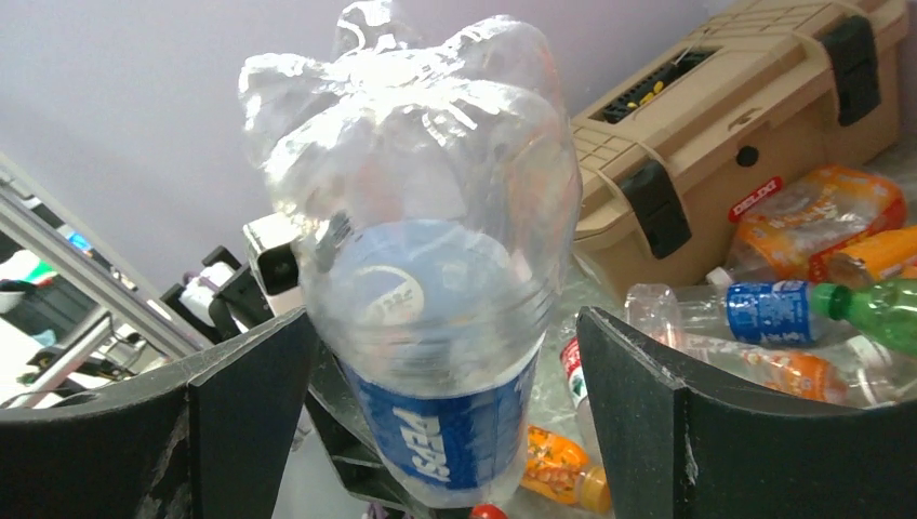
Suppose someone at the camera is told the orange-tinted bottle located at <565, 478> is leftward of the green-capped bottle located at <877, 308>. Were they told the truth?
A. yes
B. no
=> A
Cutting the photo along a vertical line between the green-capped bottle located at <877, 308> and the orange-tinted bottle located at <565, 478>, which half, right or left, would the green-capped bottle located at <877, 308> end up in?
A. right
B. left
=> A
